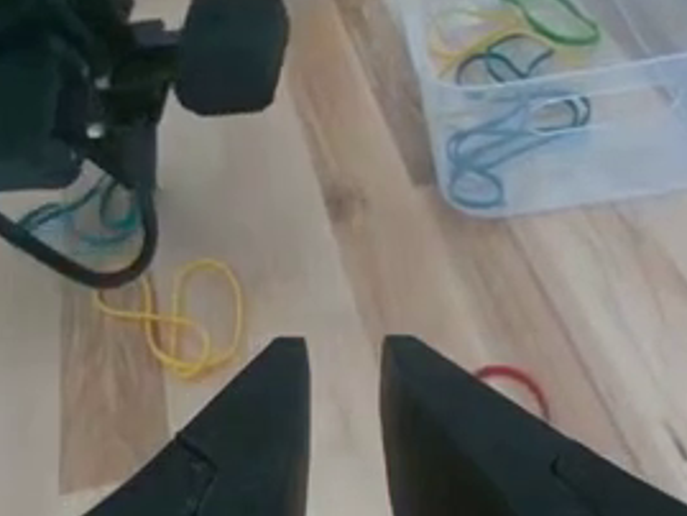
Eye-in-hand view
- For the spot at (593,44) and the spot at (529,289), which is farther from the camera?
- the spot at (593,44)
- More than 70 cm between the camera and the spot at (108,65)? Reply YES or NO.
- NO
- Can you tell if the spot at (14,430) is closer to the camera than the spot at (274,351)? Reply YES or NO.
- NO
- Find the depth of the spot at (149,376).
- 35.3 cm
